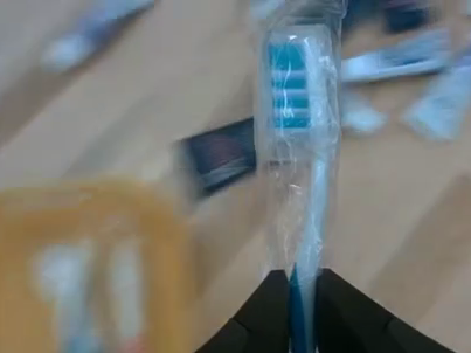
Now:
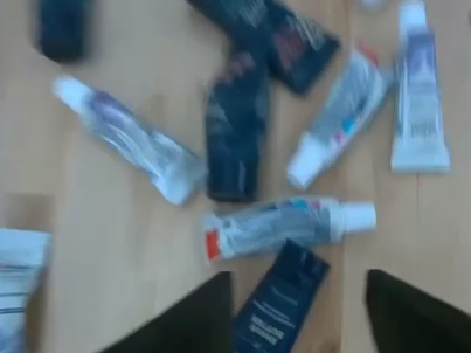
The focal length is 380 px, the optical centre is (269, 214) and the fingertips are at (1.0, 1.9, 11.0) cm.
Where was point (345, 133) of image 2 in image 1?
[391, 68]
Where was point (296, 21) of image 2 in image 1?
out of view
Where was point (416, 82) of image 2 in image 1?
[461, 71]
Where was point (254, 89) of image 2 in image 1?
out of view
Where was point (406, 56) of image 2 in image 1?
[467, 53]
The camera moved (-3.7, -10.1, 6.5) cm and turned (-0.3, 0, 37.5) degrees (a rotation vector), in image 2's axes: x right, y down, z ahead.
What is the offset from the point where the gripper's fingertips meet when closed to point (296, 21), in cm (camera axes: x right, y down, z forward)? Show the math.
Match in image 1: out of view, so can't triangulate
Depth by eye ≈ 24.0 cm
Right of the camera = (x - centre x) · depth / focal length = (296 - 269) · 24.0 / 380 = 1.7 cm
Down from the camera = (y - centre y) · depth / focal length = (21 - 214) · 24.0 / 380 = -12.2 cm
Offset = (right, down, depth) - fingertips = (1.7, -12.2, 24.0) - (1.0, 1.9, 11.0) = (0.7, -14.1, 13.0) cm
Would closing now pinch that exact spot? no
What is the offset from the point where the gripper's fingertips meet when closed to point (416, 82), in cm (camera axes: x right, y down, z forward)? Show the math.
Match in image 1: (461, 71)
Lens distortion: small
With the camera's turn undone = (461, 71) rotated by (0.3, 0, -37.5) degrees = (334, -19)
Shift in y = -19 - 82 = -101 px
Pixels from centre = -19 - 214 = -233 px
Depth = (focal length · move down - pixels from centre · move ahead) / shift = (380 · (-10.1) - (-233) · 6.5) / (-101) = (-3838 - (-1514.5)) / (-101) = -2323.5 / (-101) = 23.0 cm
Right of the camera ≈ 9.1 cm
Down from the camera ≈ -8.1 cm
Offset = (right, down, depth) - fingertips = (9.1, -8.1, 23.0) - (1.0, 1.9, 11.0) = (8.1, -10.0, 12.0) cm
Would closing now pinch that exact spot? no
